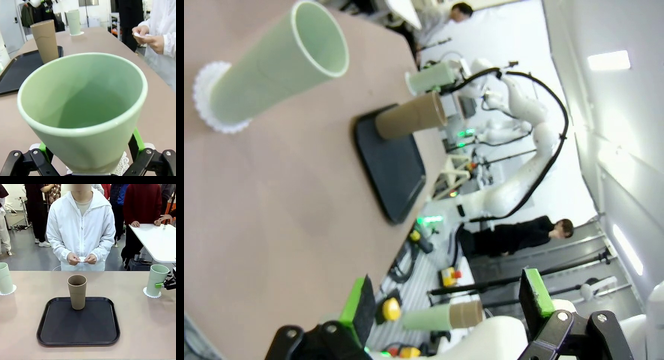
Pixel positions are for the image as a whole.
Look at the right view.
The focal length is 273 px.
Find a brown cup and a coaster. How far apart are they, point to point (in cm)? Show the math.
Brown cup: at (409, 120), depth ~ 60.7 cm
Coaster: at (204, 89), depth ~ 22.9 cm
Gap across the image ~ 22.5 cm
Depth gap = 60.7 - 22.9 = 37.8 cm
Straight-line distance = sqrt(gap across the image**2 + depth gap**2) = sqrt(22.5**2 + 37.8**2) = 44.0 cm
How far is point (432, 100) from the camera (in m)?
0.58
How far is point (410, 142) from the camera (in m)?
0.85
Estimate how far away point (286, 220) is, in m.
0.33
